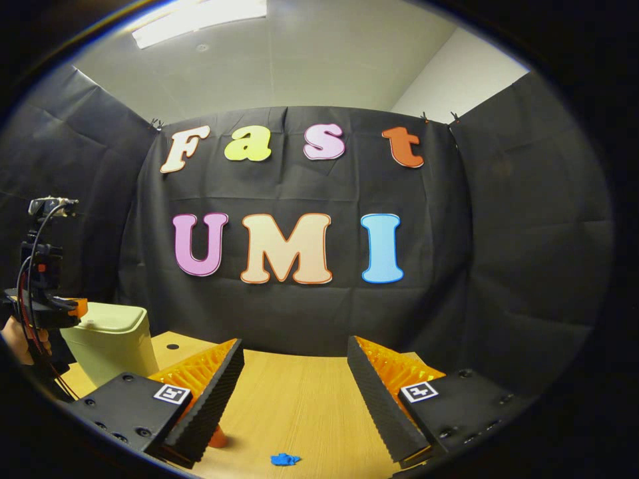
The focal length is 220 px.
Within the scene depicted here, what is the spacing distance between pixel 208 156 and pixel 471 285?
1386 millimetres

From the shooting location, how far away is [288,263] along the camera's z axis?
2.667 ft

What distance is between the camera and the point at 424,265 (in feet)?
2.611

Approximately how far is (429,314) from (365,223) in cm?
50.2

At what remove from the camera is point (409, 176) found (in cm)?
89.7

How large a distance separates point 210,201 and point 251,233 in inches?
10.45

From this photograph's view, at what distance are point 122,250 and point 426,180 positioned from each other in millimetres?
1564

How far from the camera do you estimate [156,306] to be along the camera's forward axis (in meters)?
0.780

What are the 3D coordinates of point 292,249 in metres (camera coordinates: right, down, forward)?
(-0.100, 0.040, 0.825)

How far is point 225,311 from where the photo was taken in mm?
774

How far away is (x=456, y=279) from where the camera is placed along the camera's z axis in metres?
0.792

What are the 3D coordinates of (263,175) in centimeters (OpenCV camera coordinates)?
(-23.3, -32.6, 90.7)

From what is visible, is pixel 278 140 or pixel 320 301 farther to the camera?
pixel 278 140

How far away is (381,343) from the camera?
75.9 cm

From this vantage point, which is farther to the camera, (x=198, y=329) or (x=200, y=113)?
(x=200, y=113)

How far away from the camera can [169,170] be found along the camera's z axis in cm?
90.5

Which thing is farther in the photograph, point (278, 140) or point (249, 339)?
point (278, 140)
